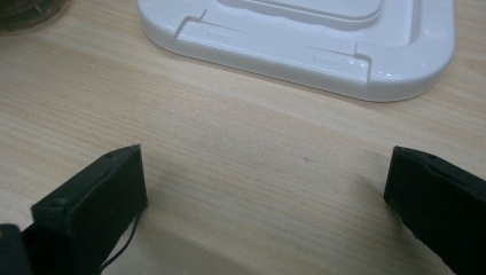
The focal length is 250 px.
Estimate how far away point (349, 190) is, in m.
0.10
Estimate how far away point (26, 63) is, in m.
0.13
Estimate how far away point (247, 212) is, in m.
0.09
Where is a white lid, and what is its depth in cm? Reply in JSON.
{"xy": [298, 34], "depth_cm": 12.8}
